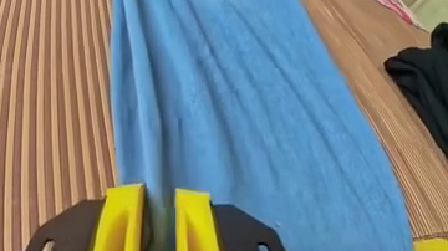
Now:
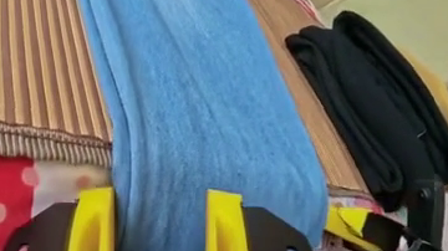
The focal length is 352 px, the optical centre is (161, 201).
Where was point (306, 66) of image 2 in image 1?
[410, 92]
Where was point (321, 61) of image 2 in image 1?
[425, 86]
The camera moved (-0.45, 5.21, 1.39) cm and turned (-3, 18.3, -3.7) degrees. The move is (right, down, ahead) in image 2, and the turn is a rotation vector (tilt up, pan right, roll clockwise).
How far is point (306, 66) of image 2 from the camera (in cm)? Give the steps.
Same point in image 1: (410, 92)
Lens distortion: too large to triangulate
Depth by eye ≈ 57.7 cm
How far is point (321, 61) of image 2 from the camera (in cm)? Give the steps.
Same point in image 1: (425, 86)
Lens distortion: too large to triangulate
Depth by eye ≈ 54.9 cm
